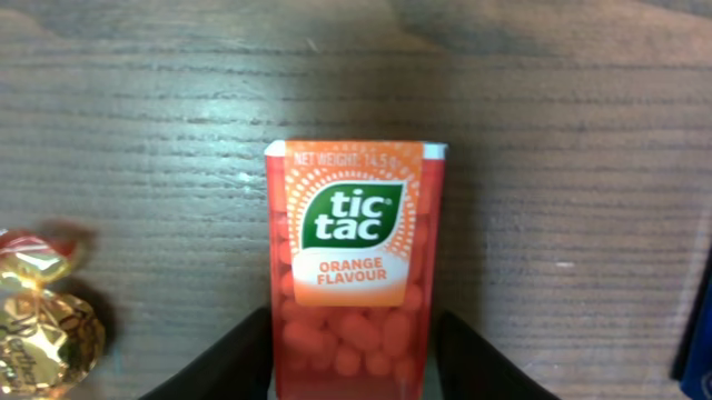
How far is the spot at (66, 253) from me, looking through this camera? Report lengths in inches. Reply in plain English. The camera sees the spot at (66, 253) at a depth of 3.4 inches.
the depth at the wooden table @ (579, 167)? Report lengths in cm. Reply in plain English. The depth of the wooden table @ (579, 167) is 9.2 centimeters.
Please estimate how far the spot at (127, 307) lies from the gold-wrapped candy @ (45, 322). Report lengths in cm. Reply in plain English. As the crow flies, the spot at (127, 307) to the gold-wrapped candy @ (45, 322) is 1.7 centimeters.
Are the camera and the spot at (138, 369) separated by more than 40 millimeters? yes
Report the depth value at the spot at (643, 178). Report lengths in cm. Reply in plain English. Looking through the camera, the spot at (643, 178) is about 9.3 centimeters away.
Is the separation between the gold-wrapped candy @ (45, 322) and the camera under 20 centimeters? yes
